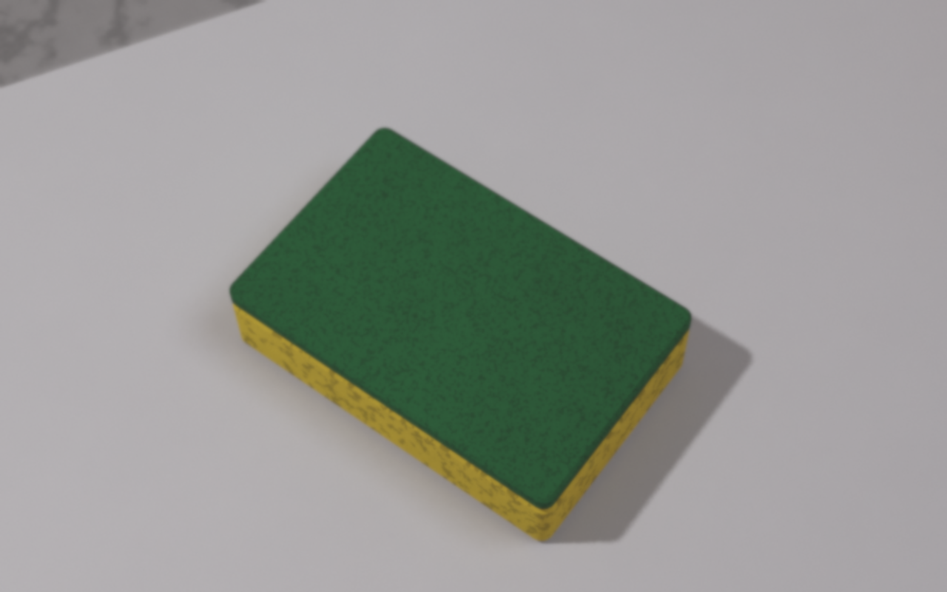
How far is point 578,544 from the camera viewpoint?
1.529 feet

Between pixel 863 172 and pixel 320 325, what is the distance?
180mm

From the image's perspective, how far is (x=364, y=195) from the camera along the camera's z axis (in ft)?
1.608

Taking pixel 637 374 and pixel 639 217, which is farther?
pixel 639 217

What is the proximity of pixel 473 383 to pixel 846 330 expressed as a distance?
0.388ft

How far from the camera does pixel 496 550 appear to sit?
0.465 meters

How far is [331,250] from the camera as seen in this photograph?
48.1 centimetres

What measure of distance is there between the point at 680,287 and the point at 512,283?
2.38 inches

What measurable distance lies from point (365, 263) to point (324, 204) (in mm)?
24

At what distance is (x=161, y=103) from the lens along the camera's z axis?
54.4 cm

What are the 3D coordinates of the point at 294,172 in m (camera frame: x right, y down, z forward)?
(-0.056, -0.039, 0.530)

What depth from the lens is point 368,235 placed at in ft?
1.586

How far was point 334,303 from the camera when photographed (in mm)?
472

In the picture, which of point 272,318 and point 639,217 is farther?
point 639,217

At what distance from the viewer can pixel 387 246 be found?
0.481 metres

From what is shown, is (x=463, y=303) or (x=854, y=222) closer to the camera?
(x=463, y=303)

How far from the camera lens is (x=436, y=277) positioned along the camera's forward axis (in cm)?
47.6

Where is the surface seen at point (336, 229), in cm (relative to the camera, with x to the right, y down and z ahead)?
(-3.9, -1.9, 48.4)

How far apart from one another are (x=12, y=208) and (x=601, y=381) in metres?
0.196

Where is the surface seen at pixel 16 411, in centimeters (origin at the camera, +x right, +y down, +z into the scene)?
(-13.2, 3.3, 48.9)

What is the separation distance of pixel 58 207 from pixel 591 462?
188 millimetres
